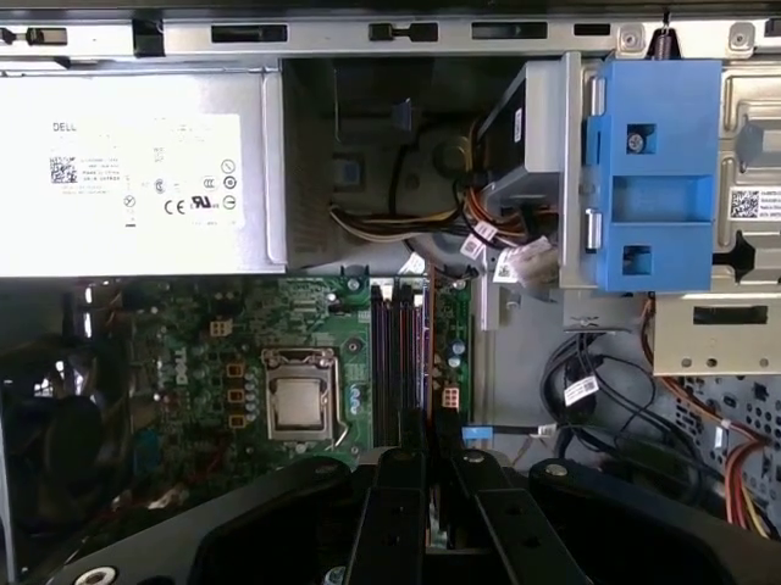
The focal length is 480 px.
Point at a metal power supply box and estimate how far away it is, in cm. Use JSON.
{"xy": [137, 173], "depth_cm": 18.5}
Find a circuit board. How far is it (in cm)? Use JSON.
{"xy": [253, 365], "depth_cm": 33.8}
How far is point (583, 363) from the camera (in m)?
0.328
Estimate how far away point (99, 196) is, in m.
0.187
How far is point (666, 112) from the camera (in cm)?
17.0
